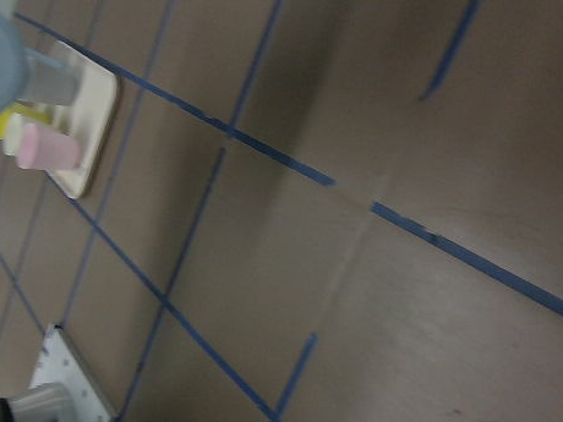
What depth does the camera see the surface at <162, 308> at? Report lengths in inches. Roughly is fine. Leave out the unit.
29

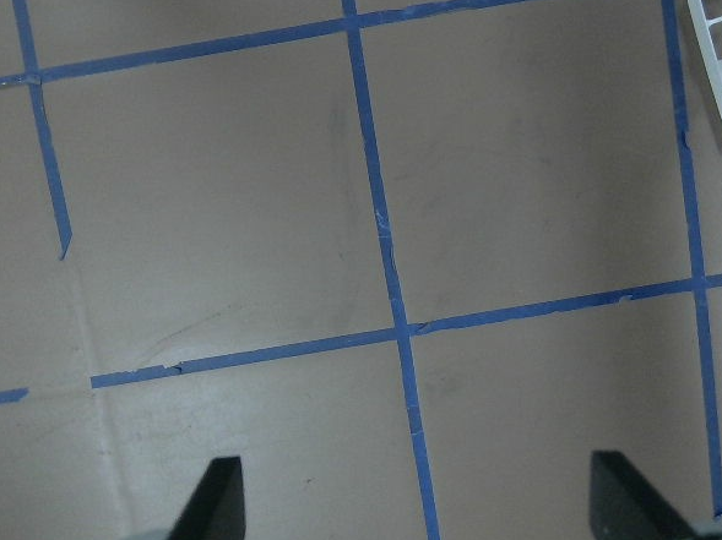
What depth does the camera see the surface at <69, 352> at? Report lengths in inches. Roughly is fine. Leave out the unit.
18

